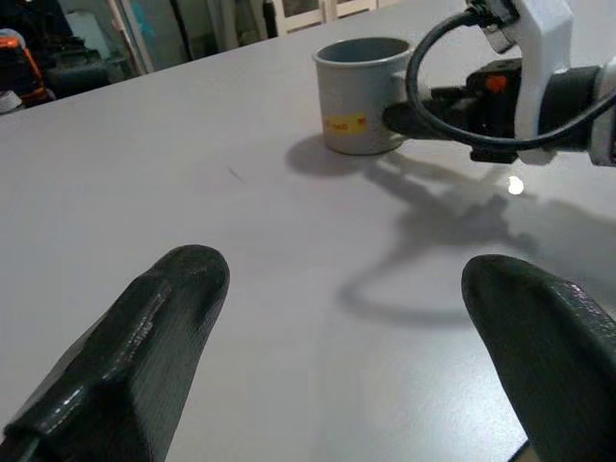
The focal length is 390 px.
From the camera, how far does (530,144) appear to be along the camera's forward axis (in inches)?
7.56

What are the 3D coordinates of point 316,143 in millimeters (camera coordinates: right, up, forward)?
(5, 81, 364)

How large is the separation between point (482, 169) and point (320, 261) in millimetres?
152

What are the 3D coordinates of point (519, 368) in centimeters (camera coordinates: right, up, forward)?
(4.2, -2.8, 7.9)

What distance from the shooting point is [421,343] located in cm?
18.8

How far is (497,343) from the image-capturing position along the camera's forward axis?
8.8 cm

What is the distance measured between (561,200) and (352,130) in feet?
0.53

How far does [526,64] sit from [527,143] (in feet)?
0.18

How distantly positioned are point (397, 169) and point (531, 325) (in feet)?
0.82

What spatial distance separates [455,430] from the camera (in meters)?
0.15

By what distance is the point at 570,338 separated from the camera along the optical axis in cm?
6.5

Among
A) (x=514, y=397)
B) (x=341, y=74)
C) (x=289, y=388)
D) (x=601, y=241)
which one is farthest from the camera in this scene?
(x=341, y=74)

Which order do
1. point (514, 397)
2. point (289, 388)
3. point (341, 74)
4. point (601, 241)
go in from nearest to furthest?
1. point (514, 397)
2. point (289, 388)
3. point (601, 241)
4. point (341, 74)

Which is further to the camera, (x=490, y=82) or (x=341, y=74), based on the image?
(x=341, y=74)

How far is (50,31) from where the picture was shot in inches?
35.03

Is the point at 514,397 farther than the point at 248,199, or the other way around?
the point at 248,199

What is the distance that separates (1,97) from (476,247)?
76.0 cm

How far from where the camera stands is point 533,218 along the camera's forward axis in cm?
24.7

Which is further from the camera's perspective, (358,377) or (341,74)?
(341,74)

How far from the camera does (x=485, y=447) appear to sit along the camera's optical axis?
14.9cm

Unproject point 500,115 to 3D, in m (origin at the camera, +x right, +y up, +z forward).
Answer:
(0.118, 0.071, 0.242)

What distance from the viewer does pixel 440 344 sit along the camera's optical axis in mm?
186
